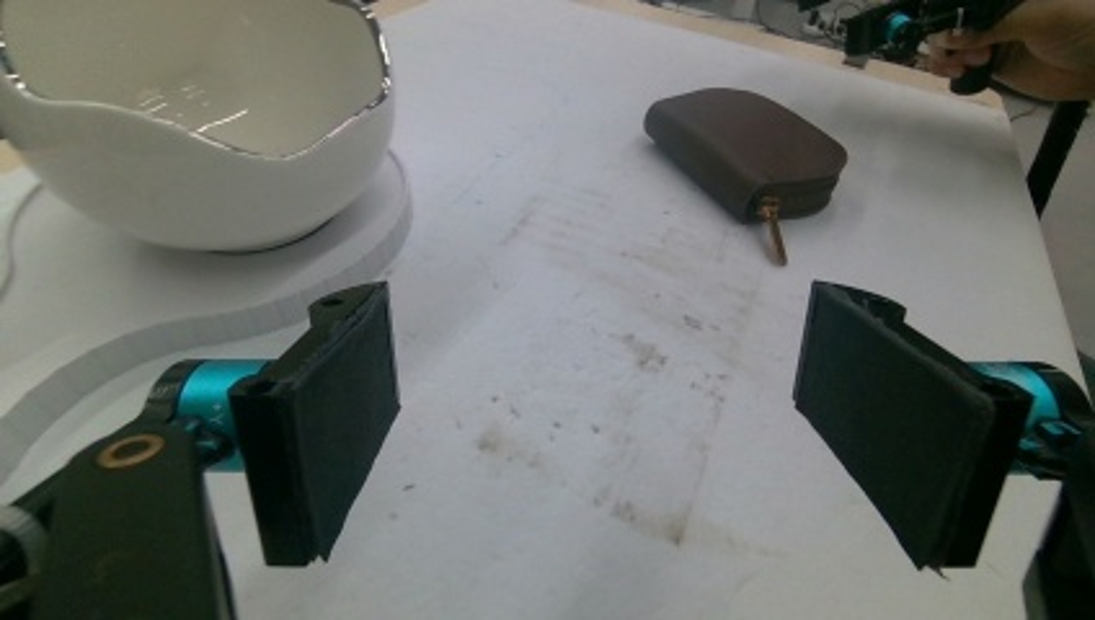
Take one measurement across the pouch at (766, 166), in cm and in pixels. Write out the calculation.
Physical size ≈ 11.5 cm
Edges: (664, 98), (825, 206)
Size in the image = √((825 - 664)² + (206 - 98)²) = 194 px
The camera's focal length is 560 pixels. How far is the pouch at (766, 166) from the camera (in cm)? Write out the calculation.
Depth = focal length · physical size / size in the image = 560 · 11.5 / 194 = 33.2 cm
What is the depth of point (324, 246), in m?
0.24
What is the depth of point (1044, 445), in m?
0.07
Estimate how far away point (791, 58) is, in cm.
50.6
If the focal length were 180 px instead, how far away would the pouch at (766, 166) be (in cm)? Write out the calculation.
Depth = focal length · physical size / size in the image = 180 · 11.5 / 194 = 10.7 cm
